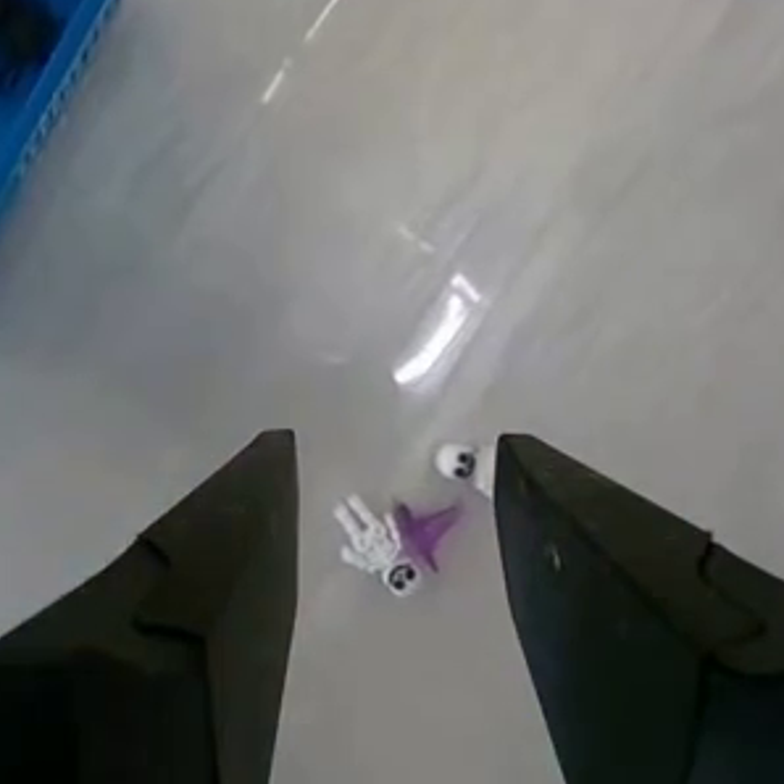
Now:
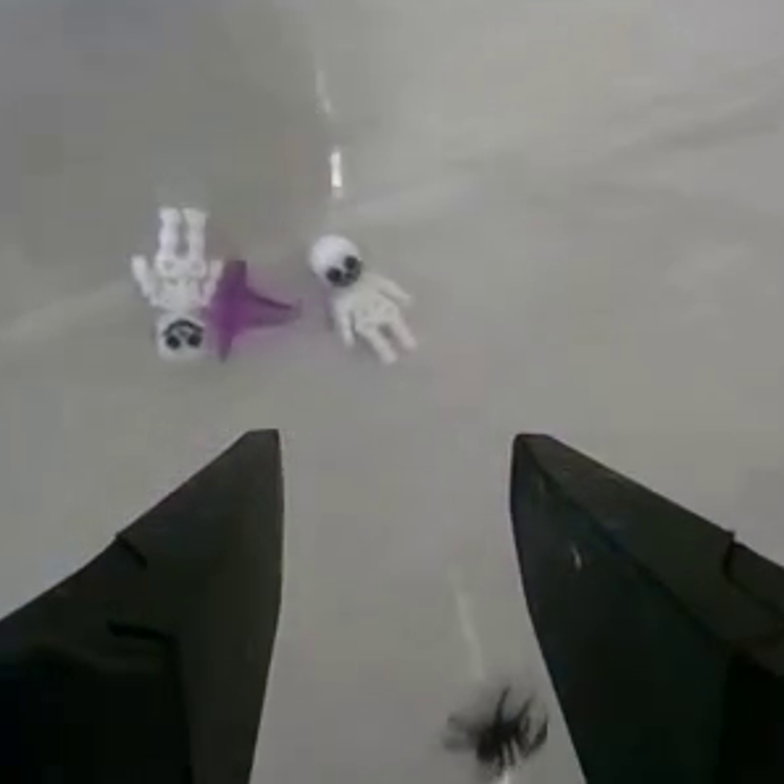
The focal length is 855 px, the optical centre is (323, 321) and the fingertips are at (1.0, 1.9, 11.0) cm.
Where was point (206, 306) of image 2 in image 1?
[401, 548]
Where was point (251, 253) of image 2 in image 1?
[403, 495]
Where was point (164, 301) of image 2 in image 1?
[375, 564]
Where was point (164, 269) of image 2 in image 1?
[361, 546]
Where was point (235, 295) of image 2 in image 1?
[413, 528]
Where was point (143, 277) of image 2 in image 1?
[352, 559]
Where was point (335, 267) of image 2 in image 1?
[457, 467]
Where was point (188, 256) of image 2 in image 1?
[369, 528]
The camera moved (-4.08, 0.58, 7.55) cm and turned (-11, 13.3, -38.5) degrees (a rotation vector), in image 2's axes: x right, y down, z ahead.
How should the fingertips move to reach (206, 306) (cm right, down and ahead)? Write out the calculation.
In image 1: (401, 548)
Lens distortion: small
Without the rotation = (401, 548) rotated by (11, -13.3, 38.5) degrees = (112, 328)
Parallax in x = 112 - 206 = -94 px
Pixels from centre = 112 - 323 = -211 px
Depth = (focal length * move right - pixels from centre * move ahead) / parallax = (855 * (-4.08) - (-211) * 7.55) / (-94) = (-3488.4 - (-1593.05)) / (-94) = -1895.35 / (-94) = 20.2 cm
Right of the camera = (x - centre x) * depth / focal length = (206 - 323) * 20.2 / 855 = -2.8 cm
Down from the camera = (y - centre y) * depth / focal length = (306 - 321) * 20.2 / 855 = -0.4 cm
Offset = (right, down, depth) - fingertips = (-2.8, -0.4, 20.2) - (1.0, 1.9, 11.0) = (-3.8, -2.3, 9.2) cm
Is that point where the fingertips would close? no
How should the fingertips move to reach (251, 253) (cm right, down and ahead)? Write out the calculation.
In image 1: (403, 495)
Lens distortion: small
Without the rotation = (403, 495) rotated by (11, -13.3, 38.5) degrees = (146, 288)
Parallax in x = 146 - 251 = -105 px
Pixels from centre = 146 - 323 = -177 px
Depth = (focal length * move right - pixels from centre * move ahead) / parallax = (855 * (-4.08) - (-177) * 7.55) / (-105) = (-3488.4 - (-1336.35)) / (-105) = -2152.05 / (-105) = 20.5 cm
Right of the camera = (x - centre x) * depth / focal length = (251 - 323) * 20.5 / 855 = -1.7 cm
Down from the camera = (y - centre y) * depth / focal length = (253 - 321) * 20.5 / 855 = -1.6 cm
Offset = (right, down, depth) - fingertips = (-1.7, -1.6, 20.5) - (1.0, 1.9, 11.0) = (-2.7, -3.5, 9.5) cm
Is that point where the fingertips would close? no
